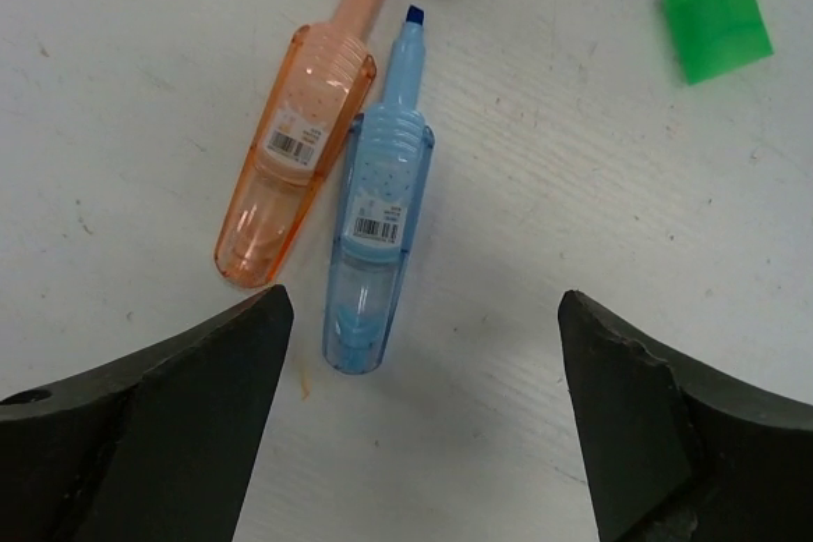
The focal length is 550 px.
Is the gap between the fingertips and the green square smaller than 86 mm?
No.
